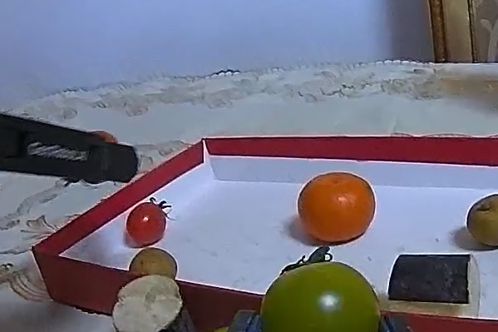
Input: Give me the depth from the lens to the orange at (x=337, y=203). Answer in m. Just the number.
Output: 0.349
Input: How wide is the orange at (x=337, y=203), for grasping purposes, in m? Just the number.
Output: 0.044
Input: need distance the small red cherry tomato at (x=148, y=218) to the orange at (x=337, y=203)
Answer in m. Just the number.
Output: 0.126
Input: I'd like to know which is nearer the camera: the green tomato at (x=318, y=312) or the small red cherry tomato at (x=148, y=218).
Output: green tomato
